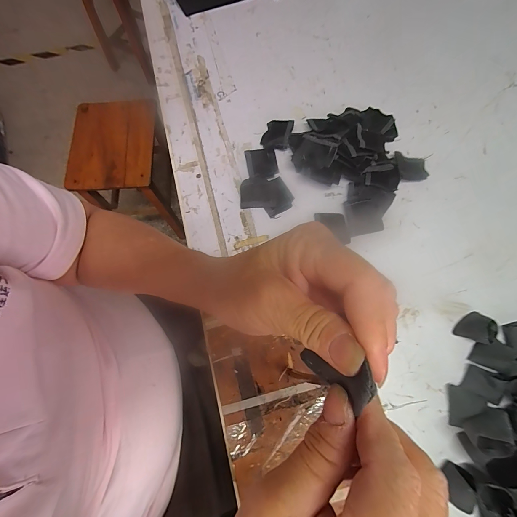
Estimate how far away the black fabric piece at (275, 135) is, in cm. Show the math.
Edge pixels: (263, 147), (293, 120)
Real size ≈ 6.4 cm
Size in the image = √((293 − 263)² + (147 − 120)²) = 40 px
Focal length ≈ 270 px
Depth = focal length × real size / size in the image = 270 × 6.4 / 40 = 43.2 cm
